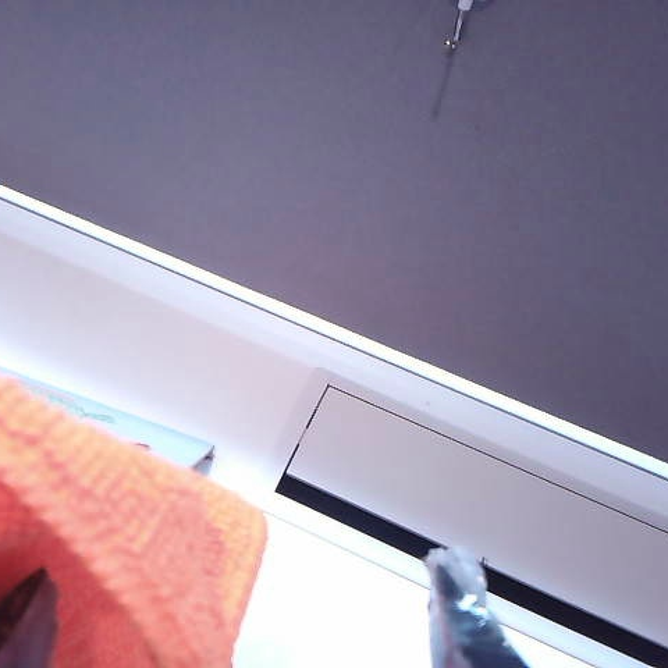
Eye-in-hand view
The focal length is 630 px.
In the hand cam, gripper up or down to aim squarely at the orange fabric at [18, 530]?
Up
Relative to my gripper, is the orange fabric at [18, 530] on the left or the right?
Left
